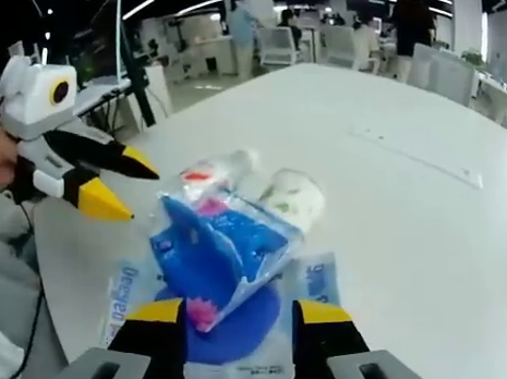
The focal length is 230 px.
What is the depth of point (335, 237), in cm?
24.0
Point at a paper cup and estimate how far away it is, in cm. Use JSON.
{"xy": [292, 196], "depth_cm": 21.6}
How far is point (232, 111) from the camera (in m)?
0.554
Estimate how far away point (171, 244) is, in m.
0.225
